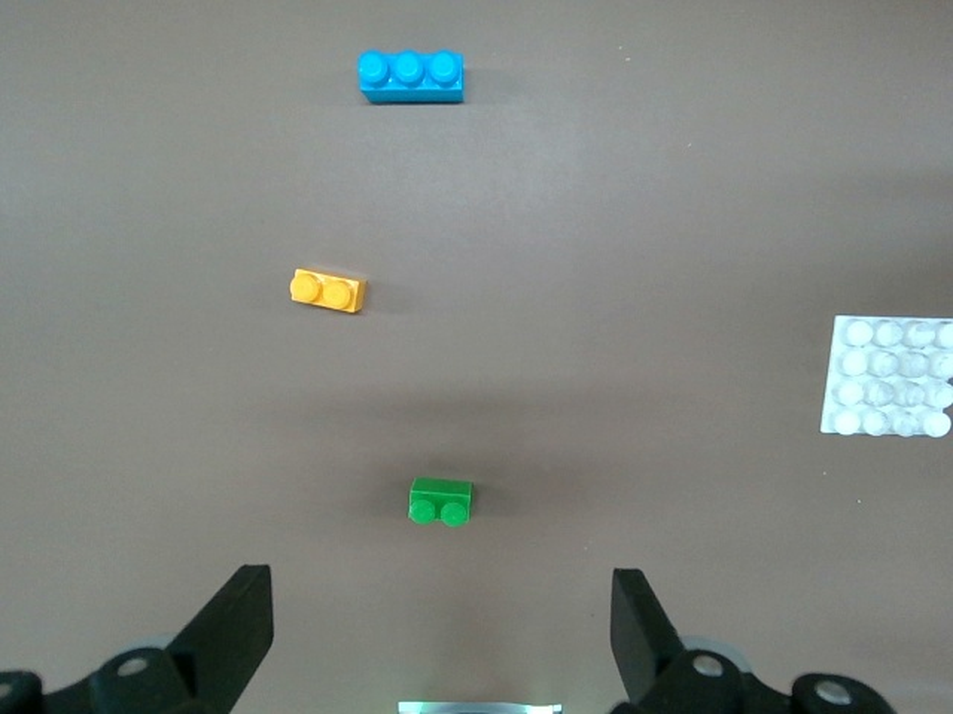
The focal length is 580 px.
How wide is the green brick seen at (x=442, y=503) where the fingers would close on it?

~6.3 centimetres

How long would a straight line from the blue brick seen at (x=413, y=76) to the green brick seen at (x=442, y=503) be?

~40.8 centimetres

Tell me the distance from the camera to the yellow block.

~54.8 centimetres

